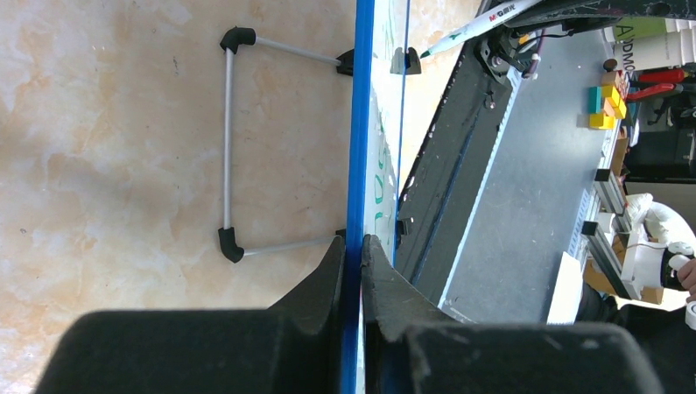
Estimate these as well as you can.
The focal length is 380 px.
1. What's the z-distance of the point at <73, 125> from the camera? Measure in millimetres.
202 mm.
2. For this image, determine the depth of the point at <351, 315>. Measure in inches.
5.0 in.
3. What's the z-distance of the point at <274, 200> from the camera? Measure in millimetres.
287 mm.
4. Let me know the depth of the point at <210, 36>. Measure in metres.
0.246 m.
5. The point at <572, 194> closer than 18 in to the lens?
No.
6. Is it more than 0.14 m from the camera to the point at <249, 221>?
Yes.
